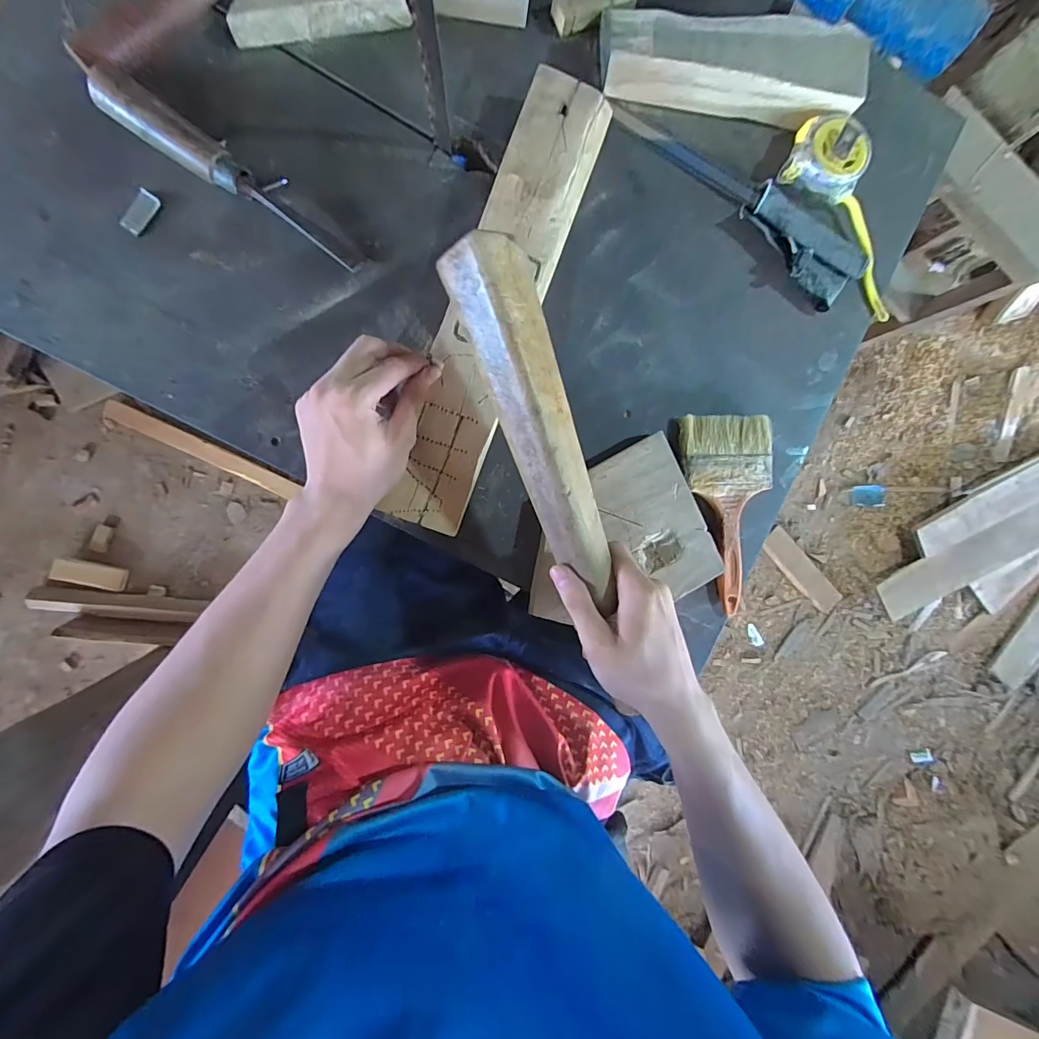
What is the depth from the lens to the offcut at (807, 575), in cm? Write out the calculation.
Edge pixels: (769, 534), (834, 608)
Physical size across the line of sight ≈ 28.9 cm
Apparent size = √((834 − 769)² + (608 − 534)²) = 98 px
Focal length ≈ 450 px
Depth = focal length × physical size / apparent size = 450 × 28.9 / 98 = 132.7 cm
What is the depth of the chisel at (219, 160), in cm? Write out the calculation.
Edge pixels: (85, 75), (364, 259)
Physical size across the line of sight ≈ 26.9 cm
Apparent size = √((364 − 85)² + (259 − 75)²) = 334 px
Depth = focal length × physical size / apparent size = 450 × 26.9 / 334 = 36.2 cm
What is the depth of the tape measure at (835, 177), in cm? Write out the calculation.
Edge pixels: (852, 117), (873, 320)
Physical size across the line of sight ≈ 19.9 cm
Apparent size = √((873 − 852)² + (320 − 117)²) = 204 px
Depth = focal length × physical size / apparent size = 450 × 19.9 / 204 = 43.9 cm
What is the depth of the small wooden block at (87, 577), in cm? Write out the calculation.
Edge pixels: (49, 568), (127, 582)
Physical size across the line of sight ≈ 17.8 cm
Apparent size = √((127 − 49)² + (582 − 568)²) = 79 px
Depth = focal length × physical size / apparent size = 450 × 17.8 / 79 = 101.4 cm
